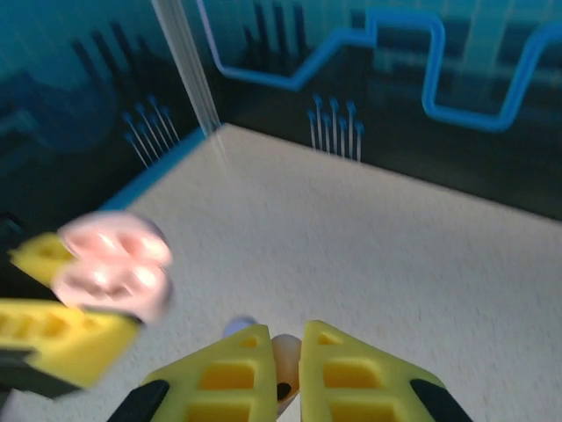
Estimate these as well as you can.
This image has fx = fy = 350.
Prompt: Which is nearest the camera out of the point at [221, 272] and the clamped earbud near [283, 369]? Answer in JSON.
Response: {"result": "clamped earbud near [283, 369]"}

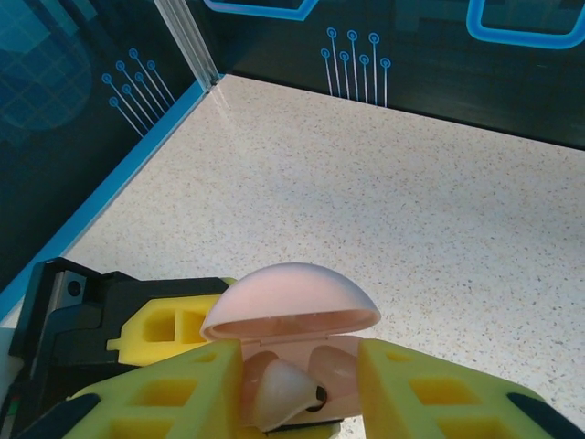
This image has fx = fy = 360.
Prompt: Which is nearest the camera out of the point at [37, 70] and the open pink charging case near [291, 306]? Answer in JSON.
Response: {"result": "open pink charging case near [291, 306]"}

